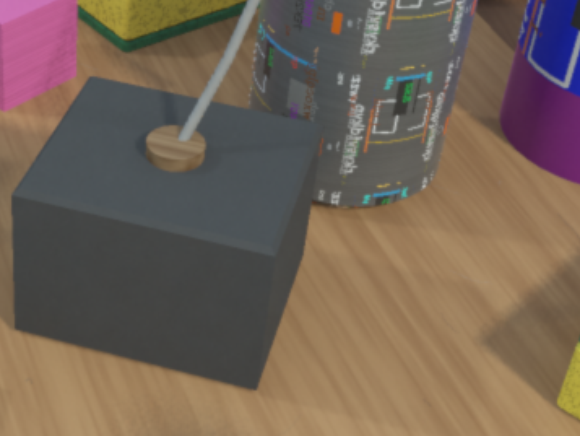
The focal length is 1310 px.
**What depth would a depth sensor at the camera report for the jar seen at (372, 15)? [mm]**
~474 millimeters

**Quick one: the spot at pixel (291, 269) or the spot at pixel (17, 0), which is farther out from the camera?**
The spot at pixel (17, 0)

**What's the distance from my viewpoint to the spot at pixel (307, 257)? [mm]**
~508 millimeters

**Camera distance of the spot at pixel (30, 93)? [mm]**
~570 millimeters

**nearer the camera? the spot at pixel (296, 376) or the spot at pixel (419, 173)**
The spot at pixel (296, 376)

